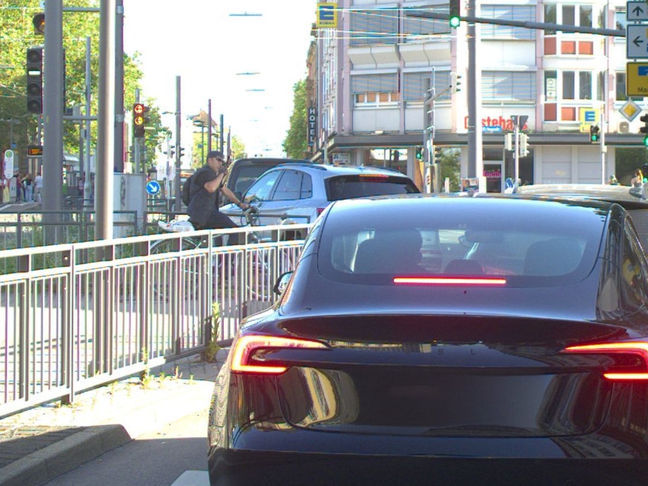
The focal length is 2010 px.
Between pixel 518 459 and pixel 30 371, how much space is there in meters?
4.69

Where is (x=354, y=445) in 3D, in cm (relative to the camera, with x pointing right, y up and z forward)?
(10, -69, 687)

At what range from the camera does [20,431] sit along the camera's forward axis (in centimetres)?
1095

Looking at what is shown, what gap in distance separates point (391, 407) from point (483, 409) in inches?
12.6

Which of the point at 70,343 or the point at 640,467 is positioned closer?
the point at 640,467

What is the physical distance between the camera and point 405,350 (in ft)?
22.5

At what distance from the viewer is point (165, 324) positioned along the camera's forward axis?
13166 mm

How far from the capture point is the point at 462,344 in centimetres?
683

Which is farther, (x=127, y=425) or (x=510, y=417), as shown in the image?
(x=127, y=425)

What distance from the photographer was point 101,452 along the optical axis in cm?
1052

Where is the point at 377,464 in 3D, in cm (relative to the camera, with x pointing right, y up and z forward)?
(18, -75, 691)

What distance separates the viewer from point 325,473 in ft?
22.6

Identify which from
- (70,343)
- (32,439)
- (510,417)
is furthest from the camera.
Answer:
(70,343)

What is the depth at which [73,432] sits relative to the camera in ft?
35.7

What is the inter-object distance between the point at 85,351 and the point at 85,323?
0.55 feet

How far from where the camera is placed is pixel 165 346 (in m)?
13.2

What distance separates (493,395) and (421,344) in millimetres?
320

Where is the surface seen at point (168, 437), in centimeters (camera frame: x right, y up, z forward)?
(-88, -110, 1152)

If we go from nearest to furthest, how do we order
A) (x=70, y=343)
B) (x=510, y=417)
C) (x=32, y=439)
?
(x=510, y=417) < (x=32, y=439) < (x=70, y=343)

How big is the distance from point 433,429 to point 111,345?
19.0 feet

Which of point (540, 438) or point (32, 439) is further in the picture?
point (32, 439)

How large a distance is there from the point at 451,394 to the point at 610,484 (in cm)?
63

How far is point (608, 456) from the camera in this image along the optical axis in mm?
6750
